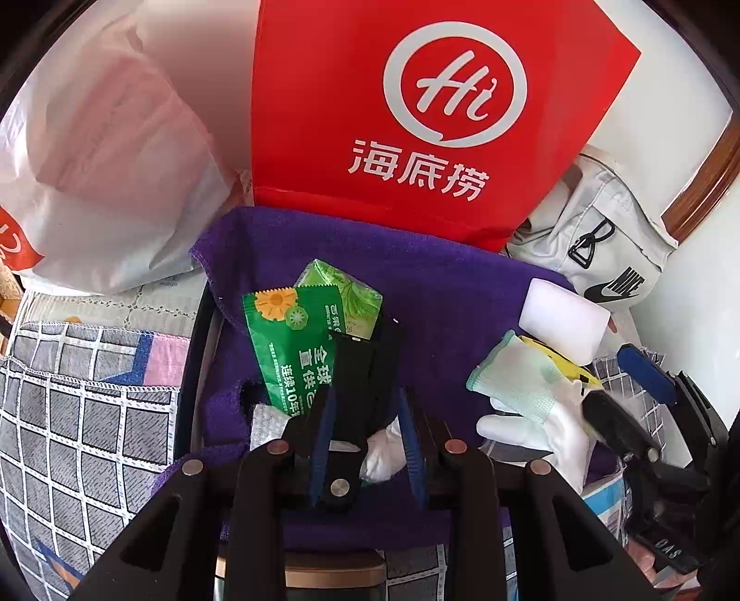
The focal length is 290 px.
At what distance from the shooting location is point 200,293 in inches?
7.22

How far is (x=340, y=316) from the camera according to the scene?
0.508 ft

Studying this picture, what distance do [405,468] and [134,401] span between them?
184 millimetres

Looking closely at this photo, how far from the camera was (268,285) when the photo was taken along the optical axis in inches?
7.51

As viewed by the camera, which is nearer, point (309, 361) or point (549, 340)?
point (309, 361)

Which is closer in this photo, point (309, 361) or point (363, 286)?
point (309, 361)

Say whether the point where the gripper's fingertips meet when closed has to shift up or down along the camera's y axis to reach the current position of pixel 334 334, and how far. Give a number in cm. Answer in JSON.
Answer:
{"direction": "up", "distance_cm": 2.8}

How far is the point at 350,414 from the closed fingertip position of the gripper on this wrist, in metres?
0.022

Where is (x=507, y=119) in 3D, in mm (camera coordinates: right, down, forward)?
(87, -123, 125)

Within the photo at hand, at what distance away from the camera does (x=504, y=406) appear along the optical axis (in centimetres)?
16.6

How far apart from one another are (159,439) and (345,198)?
205mm

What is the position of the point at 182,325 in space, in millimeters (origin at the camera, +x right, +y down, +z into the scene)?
(-128, 3, 170)

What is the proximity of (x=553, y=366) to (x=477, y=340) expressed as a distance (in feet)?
0.220

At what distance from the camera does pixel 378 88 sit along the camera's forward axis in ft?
0.377

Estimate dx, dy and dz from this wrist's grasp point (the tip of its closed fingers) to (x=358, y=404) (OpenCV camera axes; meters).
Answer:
(-0.003, 0.010, 0.018)

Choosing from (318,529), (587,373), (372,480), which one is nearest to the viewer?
(318,529)

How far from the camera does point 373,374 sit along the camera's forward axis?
0.163m

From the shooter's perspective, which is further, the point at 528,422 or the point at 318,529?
the point at 528,422

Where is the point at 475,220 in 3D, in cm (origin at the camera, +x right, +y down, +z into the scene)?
(8.8, -8.1, 20.6)

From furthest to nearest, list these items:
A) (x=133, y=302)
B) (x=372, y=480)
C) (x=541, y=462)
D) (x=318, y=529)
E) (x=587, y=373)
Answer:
(x=587, y=373), (x=133, y=302), (x=372, y=480), (x=318, y=529), (x=541, y=462)

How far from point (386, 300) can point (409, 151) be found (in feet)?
0.355

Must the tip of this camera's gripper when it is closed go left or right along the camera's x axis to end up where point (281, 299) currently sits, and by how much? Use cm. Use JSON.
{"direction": "left", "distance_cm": 4.2}

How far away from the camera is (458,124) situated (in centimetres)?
13.3

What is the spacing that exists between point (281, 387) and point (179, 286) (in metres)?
0.122

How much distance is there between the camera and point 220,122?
0.490ft

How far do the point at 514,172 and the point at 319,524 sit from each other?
254mm

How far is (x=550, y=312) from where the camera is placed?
211mm
